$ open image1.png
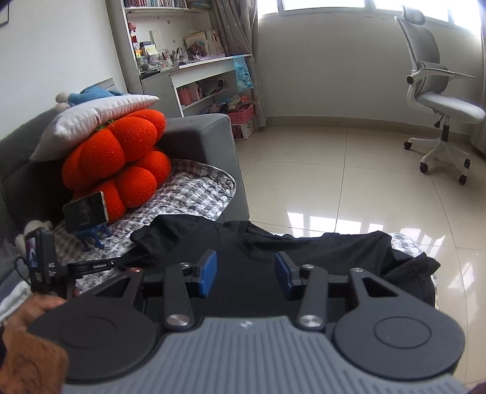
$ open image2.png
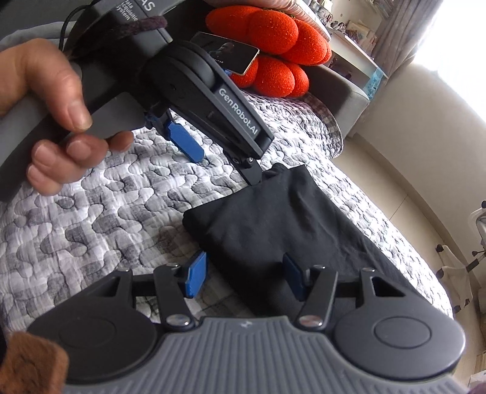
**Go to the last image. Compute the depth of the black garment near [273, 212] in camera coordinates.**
20.4 centimetres

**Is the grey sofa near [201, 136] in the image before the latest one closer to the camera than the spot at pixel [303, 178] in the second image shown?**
No

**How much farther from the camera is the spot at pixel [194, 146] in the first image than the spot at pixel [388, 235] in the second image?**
36.3 centimetres

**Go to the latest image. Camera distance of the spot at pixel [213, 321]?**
5.6 centimetres

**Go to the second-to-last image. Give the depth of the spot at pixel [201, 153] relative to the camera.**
67.3 centimetres

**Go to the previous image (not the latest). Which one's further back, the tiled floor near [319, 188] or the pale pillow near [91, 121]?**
The tiled floor

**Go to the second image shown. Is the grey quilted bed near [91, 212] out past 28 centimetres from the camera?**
No

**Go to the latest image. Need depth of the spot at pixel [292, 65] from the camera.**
54.7 centimetres

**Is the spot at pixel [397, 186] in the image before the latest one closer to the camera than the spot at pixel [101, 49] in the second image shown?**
No

